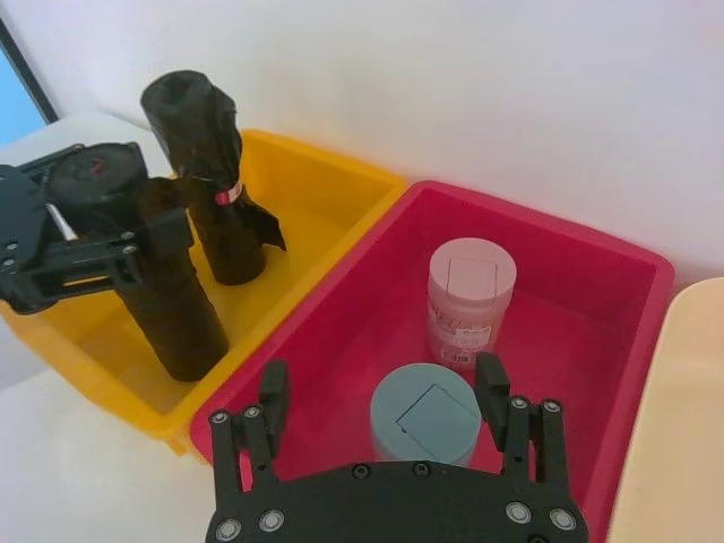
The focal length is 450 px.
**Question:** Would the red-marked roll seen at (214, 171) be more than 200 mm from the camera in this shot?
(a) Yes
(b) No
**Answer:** a

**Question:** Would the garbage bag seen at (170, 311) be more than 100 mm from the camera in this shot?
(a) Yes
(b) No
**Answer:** a

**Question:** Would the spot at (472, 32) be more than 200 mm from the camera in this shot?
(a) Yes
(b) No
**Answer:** a

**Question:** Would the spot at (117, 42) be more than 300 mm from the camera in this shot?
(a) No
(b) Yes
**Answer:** b

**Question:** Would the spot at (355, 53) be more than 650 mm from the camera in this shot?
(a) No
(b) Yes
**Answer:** a

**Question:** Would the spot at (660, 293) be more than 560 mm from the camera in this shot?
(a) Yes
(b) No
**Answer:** b

